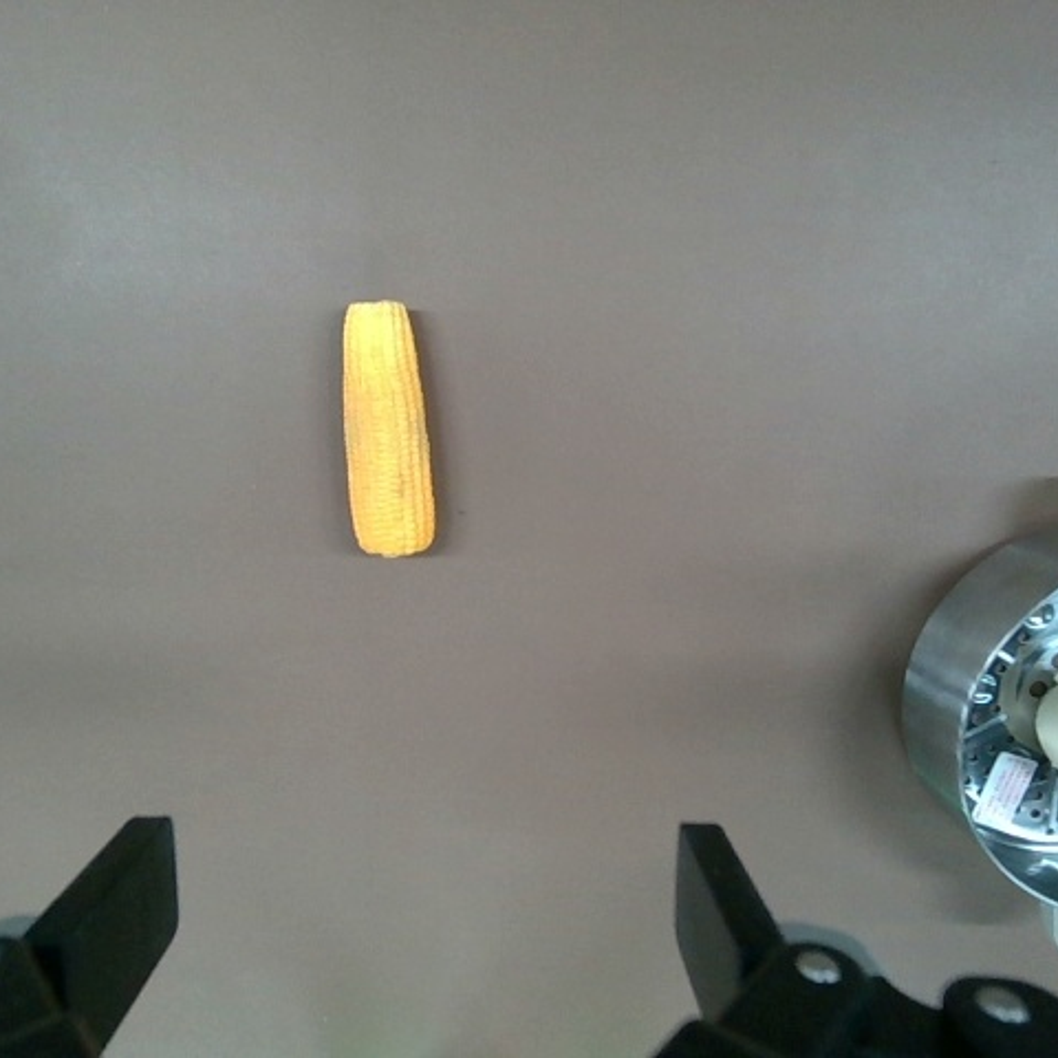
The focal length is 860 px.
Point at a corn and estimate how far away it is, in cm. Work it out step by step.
Position in the image: (384, 408)
Endpoints: (377, 303), (395, 556)
Apparent size = √((395 − 377)² + (556 − 303)²) = 254 px
Actual size ≈ 15.0 cm
Distance from the camera = focal length × actual size / apparent size = 860 × 15.0 / 254 = 50.8 cm
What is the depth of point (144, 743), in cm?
59.7
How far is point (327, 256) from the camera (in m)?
0.530
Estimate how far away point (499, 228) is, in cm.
52.4
